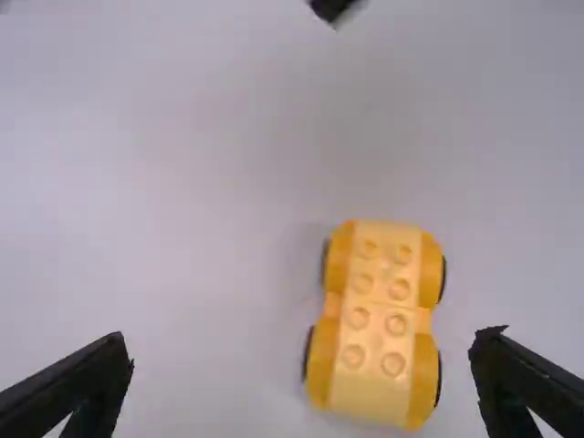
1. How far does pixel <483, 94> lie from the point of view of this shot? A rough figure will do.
0.24 m
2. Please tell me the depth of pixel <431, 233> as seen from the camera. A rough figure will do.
0.20 m
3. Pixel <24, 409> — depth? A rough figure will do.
0.06 m
